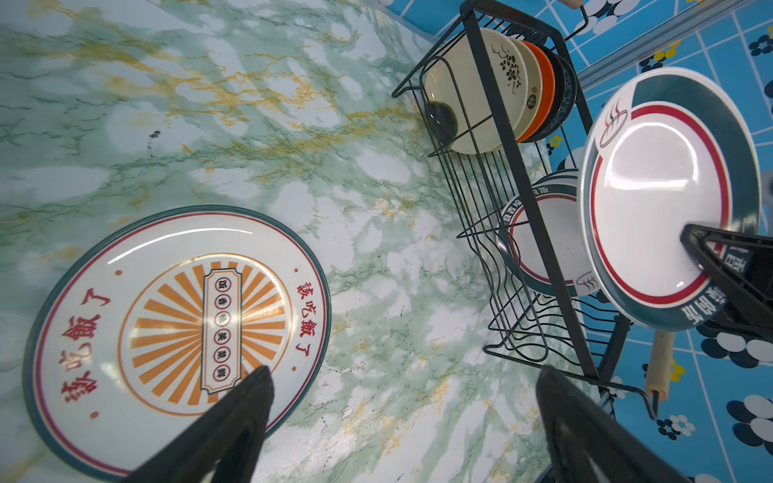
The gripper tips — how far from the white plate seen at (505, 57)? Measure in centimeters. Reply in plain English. I estimate 39.8 cm.
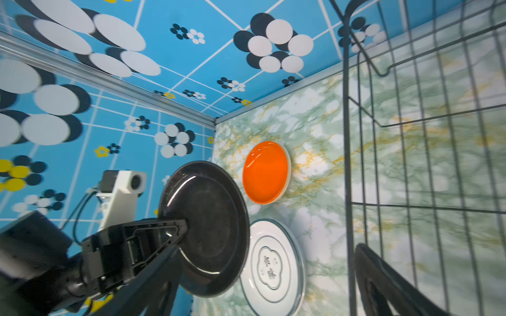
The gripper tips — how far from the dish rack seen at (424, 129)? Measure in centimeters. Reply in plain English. I estimate 31.2 cm.
